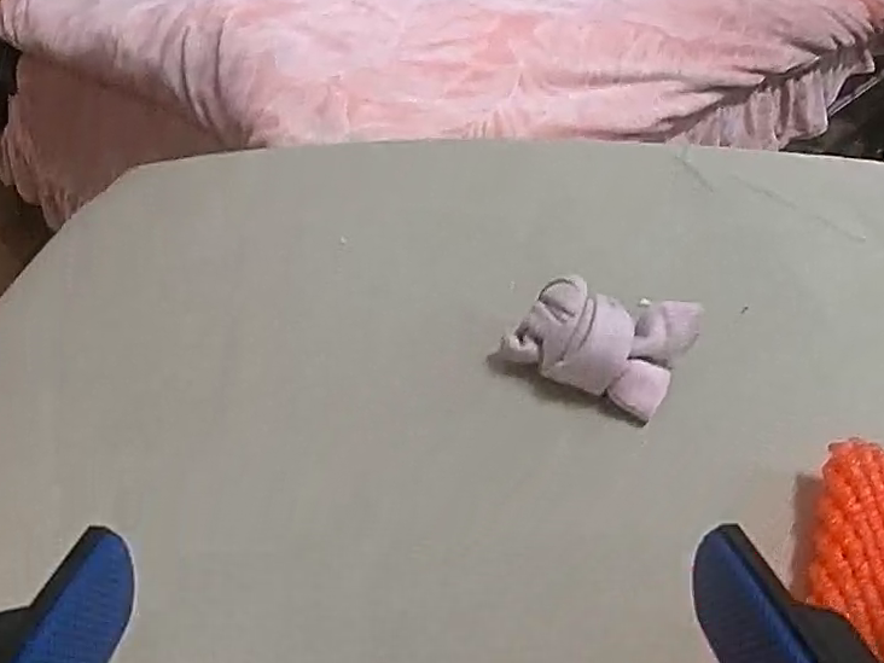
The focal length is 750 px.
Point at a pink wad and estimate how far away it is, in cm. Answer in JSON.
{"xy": [580, 339], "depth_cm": 25.9}
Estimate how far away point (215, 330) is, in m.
0.331
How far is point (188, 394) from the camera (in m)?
0.297
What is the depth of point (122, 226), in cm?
43.0
